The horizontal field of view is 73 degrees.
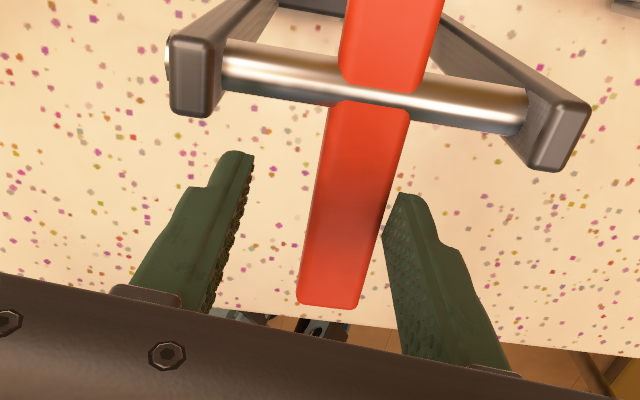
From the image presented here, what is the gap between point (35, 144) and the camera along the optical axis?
0.374 m

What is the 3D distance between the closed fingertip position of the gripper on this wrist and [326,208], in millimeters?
5

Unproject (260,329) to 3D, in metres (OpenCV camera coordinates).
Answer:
(-0.009, 0.019, 0.064)

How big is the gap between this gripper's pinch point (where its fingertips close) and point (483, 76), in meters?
0.079

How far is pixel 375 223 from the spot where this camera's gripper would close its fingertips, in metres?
0.021

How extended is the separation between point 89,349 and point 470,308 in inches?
3.18

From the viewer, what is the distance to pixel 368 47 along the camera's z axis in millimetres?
122

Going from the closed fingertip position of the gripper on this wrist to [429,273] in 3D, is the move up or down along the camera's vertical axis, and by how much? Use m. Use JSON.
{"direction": "down", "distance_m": 0.020}

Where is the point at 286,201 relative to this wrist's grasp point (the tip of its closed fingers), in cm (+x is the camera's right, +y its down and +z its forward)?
(-3.1, 0.2, 25.0)

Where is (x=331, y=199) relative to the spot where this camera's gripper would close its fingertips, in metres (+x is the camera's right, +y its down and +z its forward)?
(0.004, 0.001, -0.005)

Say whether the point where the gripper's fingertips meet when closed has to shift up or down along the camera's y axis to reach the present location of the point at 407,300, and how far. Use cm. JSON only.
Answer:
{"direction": "down", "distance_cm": 2.8}

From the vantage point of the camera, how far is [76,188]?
39.7cm

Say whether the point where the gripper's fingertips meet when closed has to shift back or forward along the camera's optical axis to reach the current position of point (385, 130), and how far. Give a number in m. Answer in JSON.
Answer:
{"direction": "back", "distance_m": 0.018}

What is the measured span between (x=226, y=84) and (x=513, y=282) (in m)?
0.416

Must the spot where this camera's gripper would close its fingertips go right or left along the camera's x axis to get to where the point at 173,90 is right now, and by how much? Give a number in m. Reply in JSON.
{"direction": "left", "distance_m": 0.039}

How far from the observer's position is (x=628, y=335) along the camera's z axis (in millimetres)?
494

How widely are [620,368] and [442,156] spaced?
201.3cm

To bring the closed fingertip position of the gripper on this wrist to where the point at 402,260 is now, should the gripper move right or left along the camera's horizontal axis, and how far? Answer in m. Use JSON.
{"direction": "right", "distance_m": 0.024}

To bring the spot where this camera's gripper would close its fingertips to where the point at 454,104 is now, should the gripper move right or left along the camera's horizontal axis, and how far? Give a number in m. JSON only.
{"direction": "right", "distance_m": 0.040}

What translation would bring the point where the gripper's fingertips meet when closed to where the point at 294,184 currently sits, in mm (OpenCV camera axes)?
(-23, -13, 241)
